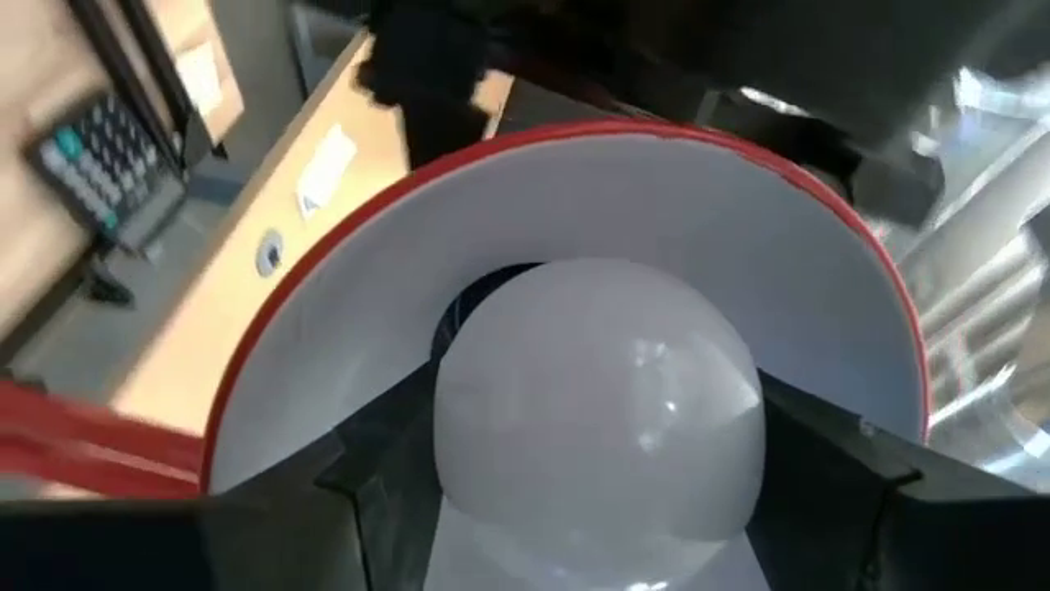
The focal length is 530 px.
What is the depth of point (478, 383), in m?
0.079
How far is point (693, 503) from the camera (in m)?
0.077
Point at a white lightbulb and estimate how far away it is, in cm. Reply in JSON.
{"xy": [599, 386], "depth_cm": 7.6}
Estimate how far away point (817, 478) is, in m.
0.067
